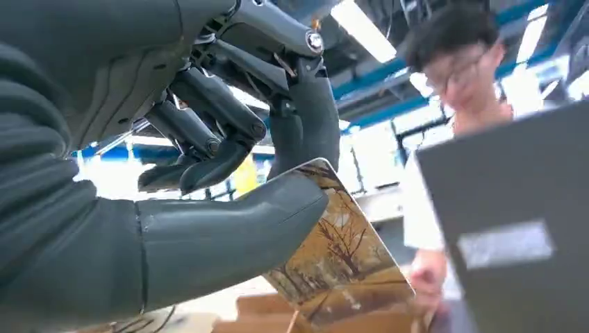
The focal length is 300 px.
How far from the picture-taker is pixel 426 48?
0.77m

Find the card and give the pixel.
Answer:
(341, 257)

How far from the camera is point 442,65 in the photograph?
2.522ft

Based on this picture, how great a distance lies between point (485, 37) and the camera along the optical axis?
28.71 inches

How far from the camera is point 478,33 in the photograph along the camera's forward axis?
72.3cm
